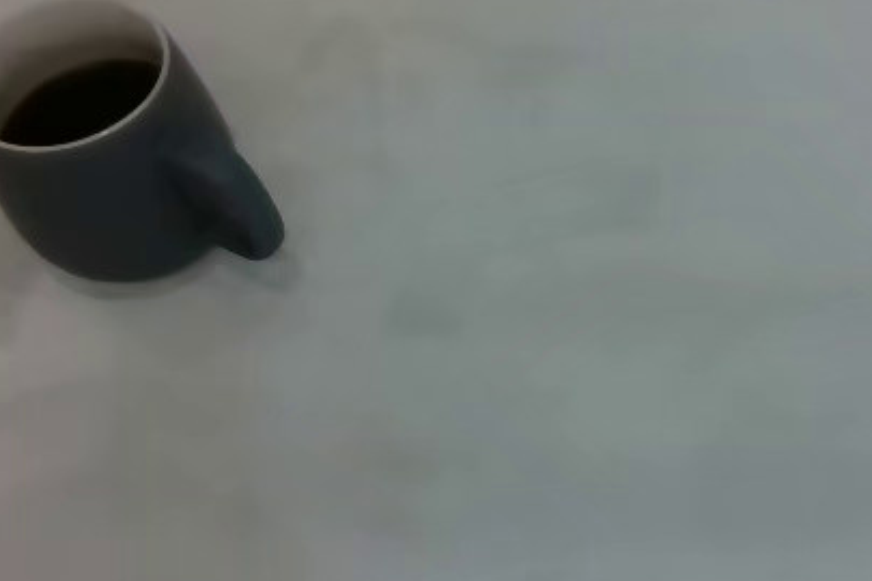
camera depth of the cup - 0.49 m
the cup width - 0.10 m
